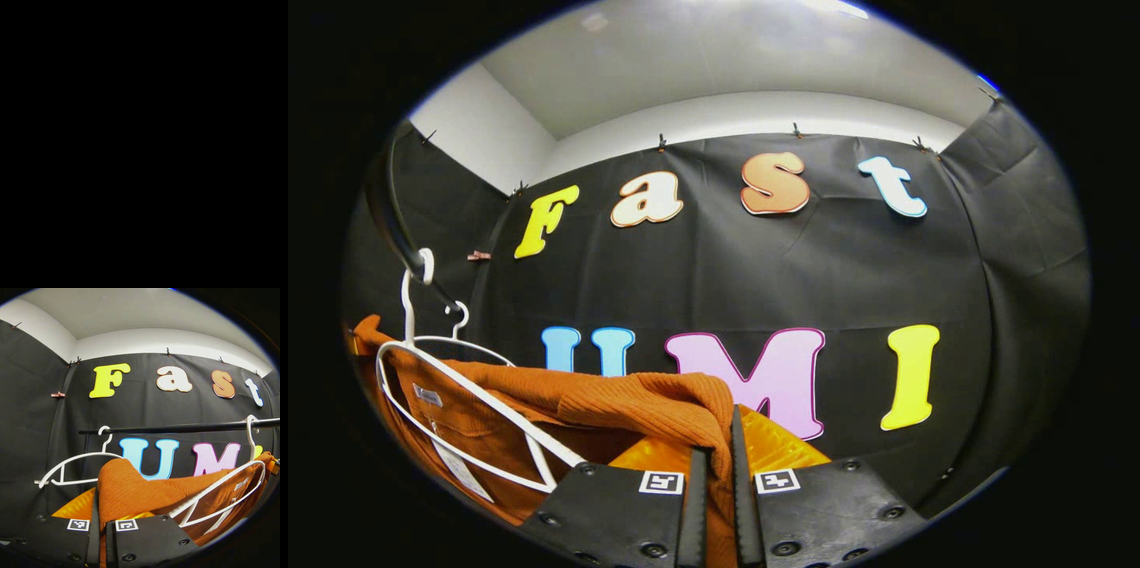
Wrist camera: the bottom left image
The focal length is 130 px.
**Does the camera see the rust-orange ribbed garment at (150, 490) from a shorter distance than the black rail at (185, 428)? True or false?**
true

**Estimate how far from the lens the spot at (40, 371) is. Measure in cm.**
It's roughly 60.1 cm from the lens.

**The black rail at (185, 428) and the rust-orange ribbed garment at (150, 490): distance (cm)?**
That's roughly 16.2 cm.

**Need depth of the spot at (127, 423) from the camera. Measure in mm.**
The spot at (127, 423) sits about 725 mm away.

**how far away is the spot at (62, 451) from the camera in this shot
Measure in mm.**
Its depth is about 718 mm.

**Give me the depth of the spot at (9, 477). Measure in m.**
That's 0.336 m.

